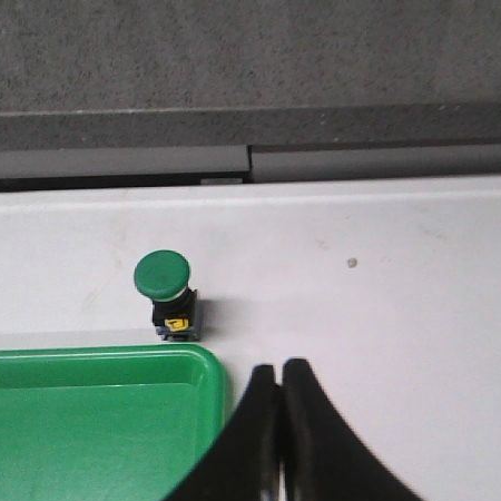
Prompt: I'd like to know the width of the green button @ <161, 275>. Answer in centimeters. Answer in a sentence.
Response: The estimated width of the green button @ <161, 275> is 3.7 cm.

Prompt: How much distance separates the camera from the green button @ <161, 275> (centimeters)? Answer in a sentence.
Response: The depth of the green button @ <161, 275> is 37.1 cm.

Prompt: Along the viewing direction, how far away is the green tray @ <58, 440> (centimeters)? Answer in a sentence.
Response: The green tray @ <58, 440> has a depth from the camera of 38.7 cm.

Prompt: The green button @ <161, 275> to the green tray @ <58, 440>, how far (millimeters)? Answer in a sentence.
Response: A string stretched from the green button @ <161, 275> to the green tray @ <58, 440> would measure 139 mm.

